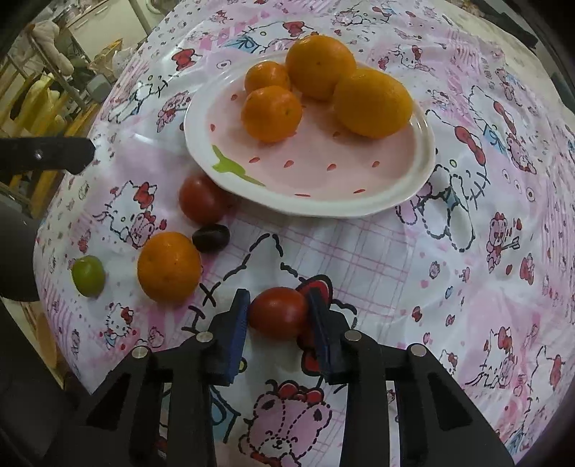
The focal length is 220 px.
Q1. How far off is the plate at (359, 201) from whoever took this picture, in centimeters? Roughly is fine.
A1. It's 12 centimeters away.

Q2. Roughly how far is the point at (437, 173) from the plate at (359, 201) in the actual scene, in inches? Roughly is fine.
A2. That's roughly 3 inches.

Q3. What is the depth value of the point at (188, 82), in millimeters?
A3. Its depth is about 174 millimeters.

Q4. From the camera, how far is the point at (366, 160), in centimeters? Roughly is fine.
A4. About 15 centimeters.

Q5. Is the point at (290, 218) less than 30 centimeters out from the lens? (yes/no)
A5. Yes.

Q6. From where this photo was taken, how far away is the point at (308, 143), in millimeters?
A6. Somewhere near 161 millimeters.

